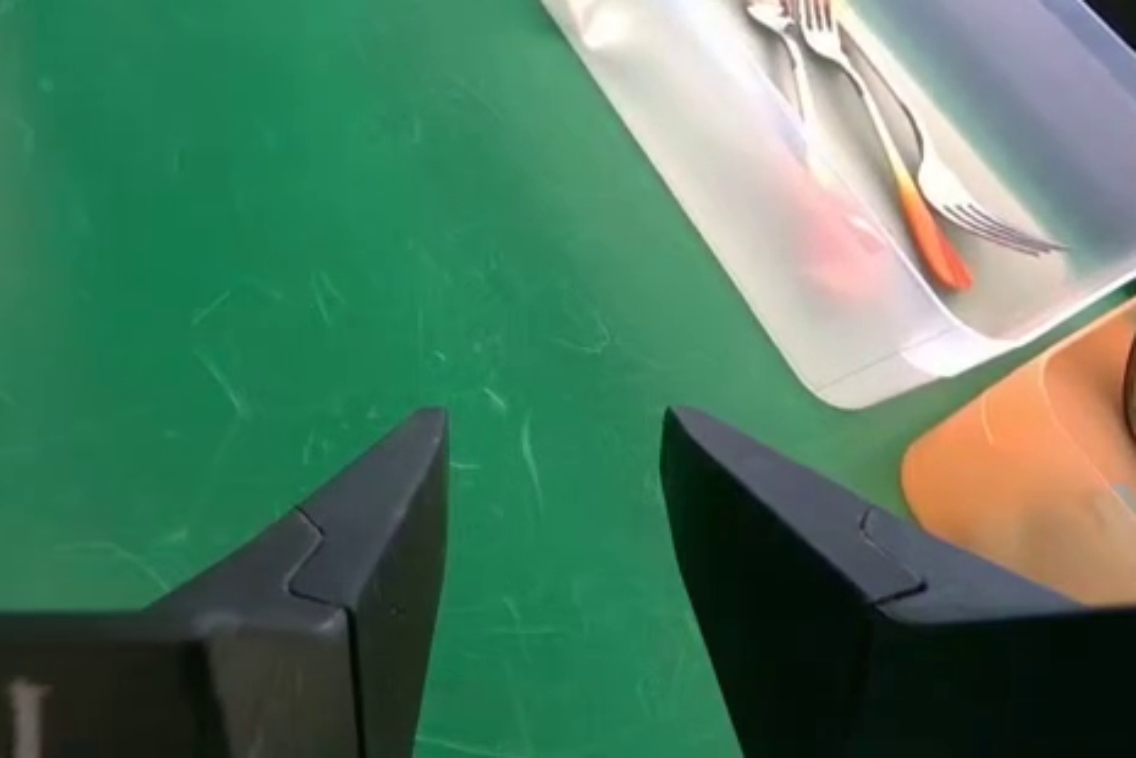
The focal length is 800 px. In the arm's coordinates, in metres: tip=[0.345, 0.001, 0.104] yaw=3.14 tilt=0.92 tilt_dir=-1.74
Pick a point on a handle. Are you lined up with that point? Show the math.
Handle: at (946, 265)
Going straight down, the gripper lands at: (448, 606)
Gap right in the image ≈ 0.192 m
Gap up in the image ≈ 0.135 m
Image right, in the arm's axes = (cos(yaw), sin(yaw)) = (cos(3.14), sin(3.14)) = (-1.000, 0.002)
Image up, in the arm's axes = (-sin(yaw), cos(yaw)) = (-0.002, -1.000)
Move = gap right × image right + gap up × image up = 0.192 × (-1.000, 0.002) + 0.135 × (-0.002, -1.000) = (-0.192, -0.135) m
Goal = tip + move = (0.345, 0.001) + (-0.192, -0.135) = (0.153, -0.134) m
Distance to move = √((-0.192)² + (-0.135)²) = 0.235 m
Lined up (within 0.02 m)? 0.235 ≥ 0.02, so no
